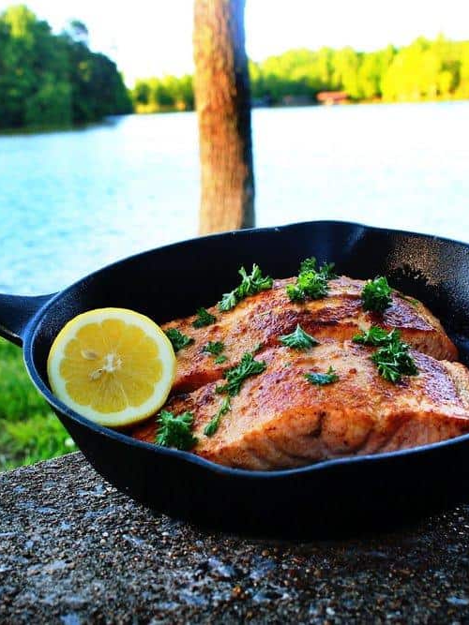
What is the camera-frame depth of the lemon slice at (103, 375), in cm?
39.0
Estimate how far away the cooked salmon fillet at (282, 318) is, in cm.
43.3
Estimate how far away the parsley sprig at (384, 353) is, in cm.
37.6
